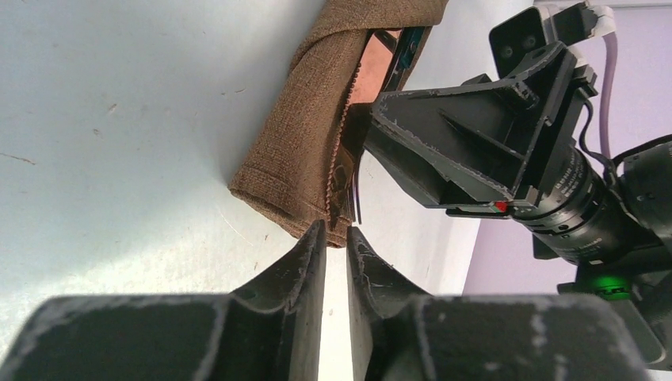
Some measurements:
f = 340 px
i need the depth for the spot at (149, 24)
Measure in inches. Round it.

4 in

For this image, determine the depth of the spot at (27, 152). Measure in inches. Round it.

3 in

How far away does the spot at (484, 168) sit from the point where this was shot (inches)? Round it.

7 in

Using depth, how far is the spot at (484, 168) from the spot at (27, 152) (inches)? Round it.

7 in

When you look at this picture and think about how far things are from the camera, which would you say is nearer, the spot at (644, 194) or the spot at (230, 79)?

the spot at (230, 79)

